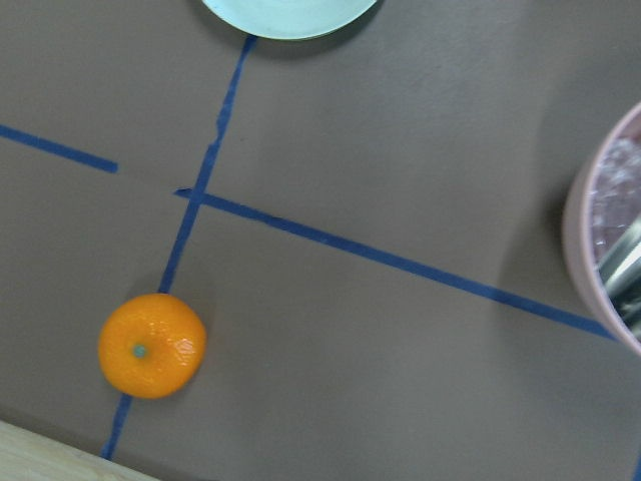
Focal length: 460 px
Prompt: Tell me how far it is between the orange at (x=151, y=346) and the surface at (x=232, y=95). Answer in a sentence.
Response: I'd say 21.0 centimetres.

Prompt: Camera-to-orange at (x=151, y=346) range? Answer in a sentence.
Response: The depth is 34.6 centimetres.

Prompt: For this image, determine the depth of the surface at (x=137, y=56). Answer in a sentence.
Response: Its depth is about 39.3 centimetres.

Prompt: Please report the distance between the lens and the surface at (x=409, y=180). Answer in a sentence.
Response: It's roughly 37.5 centimetres from the lens.

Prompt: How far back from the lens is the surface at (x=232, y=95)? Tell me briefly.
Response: Close to 38.7 centimetres.

